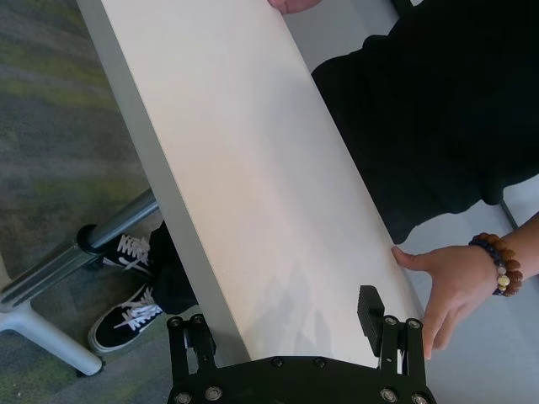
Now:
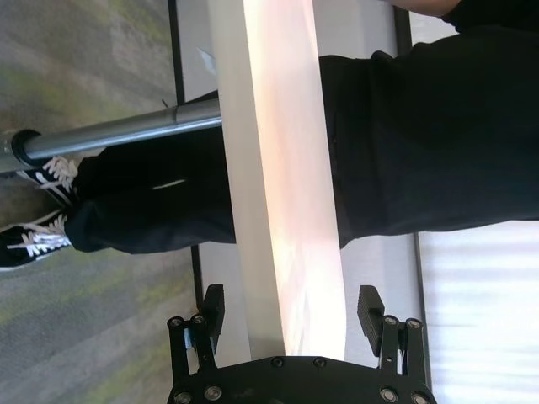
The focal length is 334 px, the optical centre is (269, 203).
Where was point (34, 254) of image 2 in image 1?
[136, 328]
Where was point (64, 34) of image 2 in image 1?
[109, 137]
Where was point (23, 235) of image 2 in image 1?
[123, 313]
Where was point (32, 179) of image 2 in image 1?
[117, 264]
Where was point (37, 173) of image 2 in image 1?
[119, 258]
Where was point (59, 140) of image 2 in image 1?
[109, 225]
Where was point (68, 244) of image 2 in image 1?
[160, 311]
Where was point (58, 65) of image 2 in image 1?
[111, 163]
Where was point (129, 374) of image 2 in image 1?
out of view
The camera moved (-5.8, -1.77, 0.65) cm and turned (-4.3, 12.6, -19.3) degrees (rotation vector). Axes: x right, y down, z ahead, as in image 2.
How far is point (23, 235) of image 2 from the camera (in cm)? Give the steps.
Same point in image 1: (123, 313)
Lens distortion: small
Without the rotation = (123, 313) rotated by (4.3, -12.6, 19.3) degrees = (0, 226)
Parallax in x = 0 - 23 = -23 px
Pixels from centre = 0 - 269 = -269 px
Depth = (focal length * move right - pixels from centre * move ahead) / parallax = (334 * (-5.8) - (-269) * 0.65) / (-23) = (-1937.2 - (-174.85)) / (-23) = -1762.35 / (-23) = 76.6 cm
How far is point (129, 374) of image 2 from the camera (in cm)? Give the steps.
Same point in image 1: out of view, so can't triangulate
Depth by eye: about 112.9 cm
